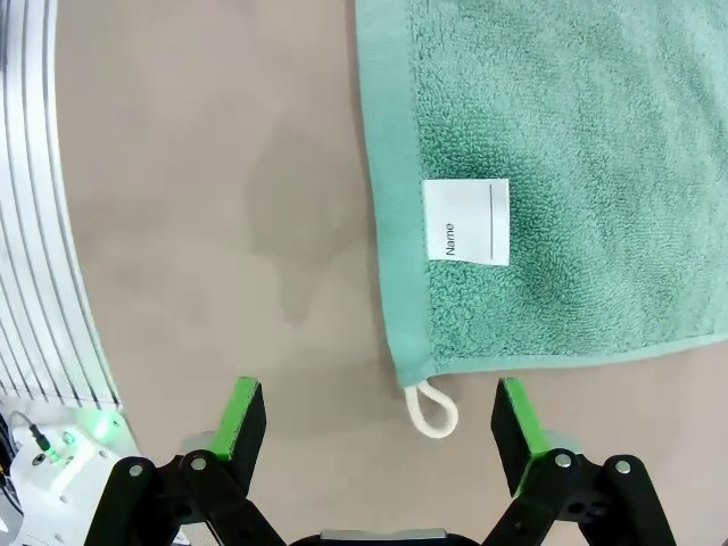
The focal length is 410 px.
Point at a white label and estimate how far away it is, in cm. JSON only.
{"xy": [469, 209], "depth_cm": 14.5}
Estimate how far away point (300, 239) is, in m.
0.154
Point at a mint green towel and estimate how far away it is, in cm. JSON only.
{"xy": [589, 102], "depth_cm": 13.2}
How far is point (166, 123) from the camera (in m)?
0.136
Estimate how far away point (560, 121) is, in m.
0.135
